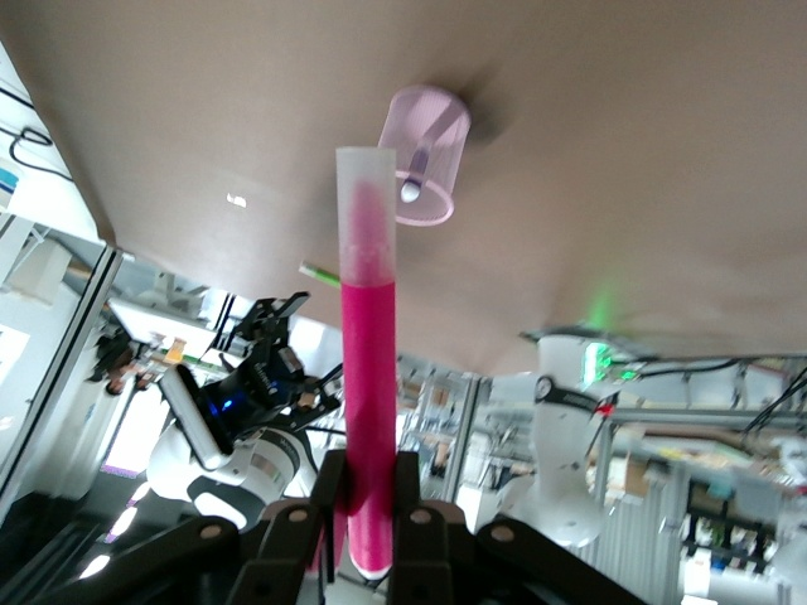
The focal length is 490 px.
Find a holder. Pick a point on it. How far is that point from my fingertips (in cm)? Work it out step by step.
Where the fingertips would meet: pixel (374, 482), depth ~ 16.4 cm
Holder: pixel (425, 154), depth ~ 42.8 cm
Ahead = object depth - fingertip depth = 42.8 - 16.4 = 26.4 cm
Right of the fingertips ~ 2.7 cm
Down from the fingertips ~ -19.2 cm
Distance = sqrt(ahead**2 + right**2 + down**2) = sqrt(26.4**2 + 2.7**2 + (-19.2)**2) = 32.8 cm
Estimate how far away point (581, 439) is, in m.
0.92
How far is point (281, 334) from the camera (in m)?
0.60
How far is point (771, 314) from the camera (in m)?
0.68
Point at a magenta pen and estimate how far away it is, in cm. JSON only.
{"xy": [368, 378], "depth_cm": 12.9}
